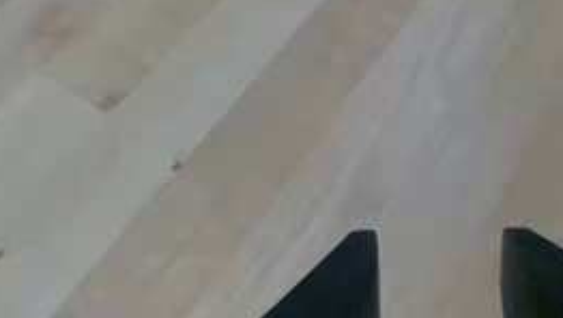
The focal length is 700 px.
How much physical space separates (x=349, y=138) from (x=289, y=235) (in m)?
0.061

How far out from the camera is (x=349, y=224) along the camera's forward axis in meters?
0.331

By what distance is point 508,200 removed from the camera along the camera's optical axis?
33.8cm

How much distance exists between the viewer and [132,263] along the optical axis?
1.058 ft

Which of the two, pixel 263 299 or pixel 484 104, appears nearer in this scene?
pixel 263 299

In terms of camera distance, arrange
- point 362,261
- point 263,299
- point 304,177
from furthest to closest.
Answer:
point 304,177 → point 263,299 → point 362,261

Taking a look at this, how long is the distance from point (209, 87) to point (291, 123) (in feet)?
0.157

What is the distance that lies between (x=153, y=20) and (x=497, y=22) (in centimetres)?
19.7

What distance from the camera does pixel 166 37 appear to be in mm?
387

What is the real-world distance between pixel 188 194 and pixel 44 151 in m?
0.073

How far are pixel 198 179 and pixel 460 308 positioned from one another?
137 millimetres

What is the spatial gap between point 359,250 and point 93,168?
269 millimetres

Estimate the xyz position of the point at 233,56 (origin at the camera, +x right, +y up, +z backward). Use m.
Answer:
(-0.025, 0.055, -0.380)

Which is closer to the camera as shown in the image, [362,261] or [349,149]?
[362,261]

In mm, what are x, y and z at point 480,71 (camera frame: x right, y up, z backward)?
(111, 49, -377)

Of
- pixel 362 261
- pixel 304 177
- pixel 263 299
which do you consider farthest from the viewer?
pixel 304 177

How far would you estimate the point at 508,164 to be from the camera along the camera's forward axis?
1.144 feet

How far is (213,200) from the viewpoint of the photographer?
338 millimetres

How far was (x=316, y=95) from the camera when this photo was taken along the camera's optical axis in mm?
369

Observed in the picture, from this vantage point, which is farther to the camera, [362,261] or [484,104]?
[484,104]

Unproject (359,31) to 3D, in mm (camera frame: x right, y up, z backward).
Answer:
(45, 73, -391)

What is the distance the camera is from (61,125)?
35.8 cm

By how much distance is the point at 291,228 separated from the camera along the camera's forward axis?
1.085ft
